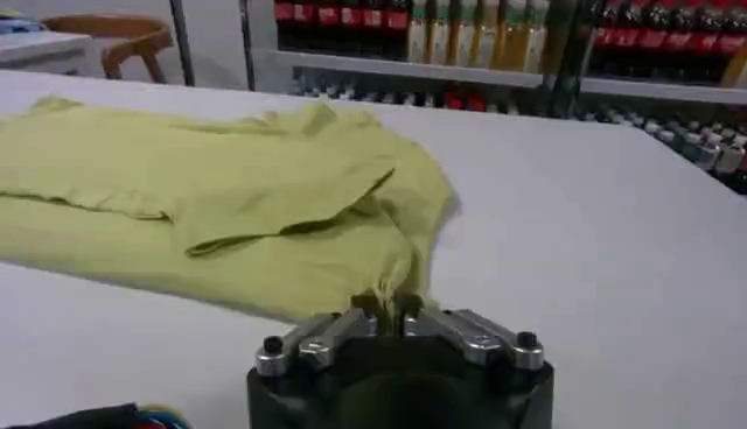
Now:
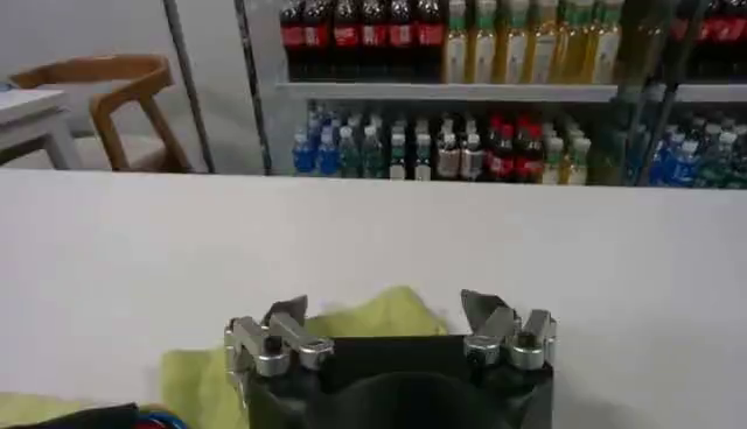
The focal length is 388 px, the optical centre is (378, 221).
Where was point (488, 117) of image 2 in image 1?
[443, 94]
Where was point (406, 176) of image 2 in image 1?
hidden
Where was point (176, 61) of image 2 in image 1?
[174, 26]
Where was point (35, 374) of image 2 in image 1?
[146, 150]
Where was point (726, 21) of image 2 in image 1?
[624, 31]
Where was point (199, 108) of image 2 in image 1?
[191, 73]
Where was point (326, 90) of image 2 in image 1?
[309, 59]
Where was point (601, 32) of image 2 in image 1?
[531, 30]
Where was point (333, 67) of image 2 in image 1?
[315, 40]
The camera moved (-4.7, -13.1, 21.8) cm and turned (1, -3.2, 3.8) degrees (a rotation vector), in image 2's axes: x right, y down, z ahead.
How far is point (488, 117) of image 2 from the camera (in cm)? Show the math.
Match in image 1: (443, 94)
Lens distortion: small
With the camera's turn undone = (443, 94) rotated by (-1, 3.2, -3.8) degrees = (457, 95)
Shift in x = 457 − 488 = -31 px
Pixels from centre = 457 − 378 = 79 px
Depth = (focal length × move right − pixels from centre × move ahead) ÷ shift = (388 × (-4.7) − 79 × 21.8) ÷ (-31) = (-1823.6 − 1722.2) ÷ (-31) = -3545.8 ÷ (-31) = 114.4 cm
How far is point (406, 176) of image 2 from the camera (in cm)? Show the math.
Match in image 1: hidden, so can't triangulate
Estimated depth ≈ 117.1 cm
